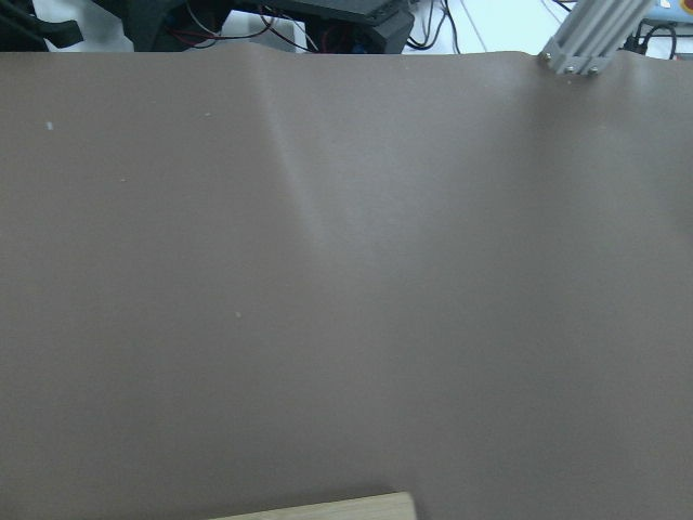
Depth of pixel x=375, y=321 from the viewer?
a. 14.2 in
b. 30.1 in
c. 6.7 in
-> a
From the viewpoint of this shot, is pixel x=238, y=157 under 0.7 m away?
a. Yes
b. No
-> a
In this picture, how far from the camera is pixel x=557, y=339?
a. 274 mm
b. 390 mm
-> b
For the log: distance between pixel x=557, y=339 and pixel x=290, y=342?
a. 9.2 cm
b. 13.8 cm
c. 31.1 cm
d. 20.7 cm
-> d
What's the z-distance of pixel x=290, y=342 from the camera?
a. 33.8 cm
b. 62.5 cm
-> a
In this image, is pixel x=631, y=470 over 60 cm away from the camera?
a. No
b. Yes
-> a
